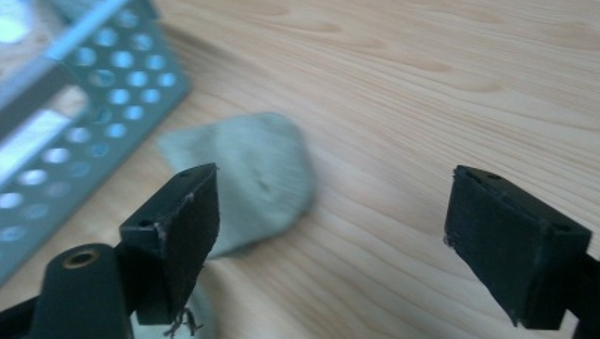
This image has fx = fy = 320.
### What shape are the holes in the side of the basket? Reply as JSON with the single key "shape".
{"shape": "round"}

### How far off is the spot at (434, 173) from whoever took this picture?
0.179 meters

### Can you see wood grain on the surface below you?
Yes, wood grain is visible.

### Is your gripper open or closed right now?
My gripper is open.

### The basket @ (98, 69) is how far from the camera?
0.159 meters

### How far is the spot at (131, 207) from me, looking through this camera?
0.192 meters

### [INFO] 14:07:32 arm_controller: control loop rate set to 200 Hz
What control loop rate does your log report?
200 Hz

